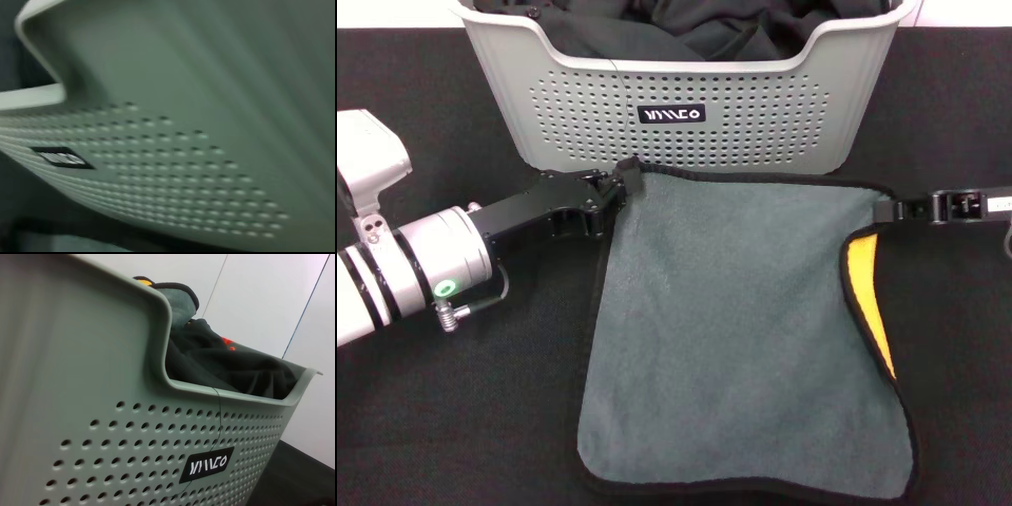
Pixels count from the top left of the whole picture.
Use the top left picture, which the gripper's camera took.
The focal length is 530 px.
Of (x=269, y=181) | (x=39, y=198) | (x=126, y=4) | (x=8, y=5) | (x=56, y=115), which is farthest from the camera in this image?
(x=39, y=198)

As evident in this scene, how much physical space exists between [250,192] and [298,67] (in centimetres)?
6.9

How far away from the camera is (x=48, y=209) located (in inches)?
19.88

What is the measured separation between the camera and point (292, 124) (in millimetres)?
188

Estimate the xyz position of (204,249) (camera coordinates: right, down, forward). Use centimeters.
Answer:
(2.3, 7.9, 33.4)

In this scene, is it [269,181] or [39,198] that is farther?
[39,198]

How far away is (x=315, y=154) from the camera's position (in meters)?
0.198

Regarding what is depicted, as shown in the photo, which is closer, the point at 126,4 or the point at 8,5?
the point at 126,4

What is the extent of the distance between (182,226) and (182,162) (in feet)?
0.308

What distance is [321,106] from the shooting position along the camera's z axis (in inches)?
7.38

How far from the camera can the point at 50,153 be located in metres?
0.318

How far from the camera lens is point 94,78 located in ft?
0.659

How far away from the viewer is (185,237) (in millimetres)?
339

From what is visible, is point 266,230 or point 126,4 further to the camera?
point 266,230

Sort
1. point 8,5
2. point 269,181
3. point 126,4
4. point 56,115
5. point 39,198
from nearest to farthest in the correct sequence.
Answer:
1. point 126,4
2. point 269,181
3. point 56,115
4. point 8,5
5. point 39,198

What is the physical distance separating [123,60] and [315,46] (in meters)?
0.065

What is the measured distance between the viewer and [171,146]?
22.5 centimetres

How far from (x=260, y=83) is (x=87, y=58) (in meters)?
0.061

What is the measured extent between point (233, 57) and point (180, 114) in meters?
0.037

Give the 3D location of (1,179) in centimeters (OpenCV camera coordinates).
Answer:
(-19.6, 6.4, 63.1)

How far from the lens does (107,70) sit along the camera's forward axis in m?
0.194

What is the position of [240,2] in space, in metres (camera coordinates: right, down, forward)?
(0.022, -0.037, 0.162)

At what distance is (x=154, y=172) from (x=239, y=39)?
0.106 metres
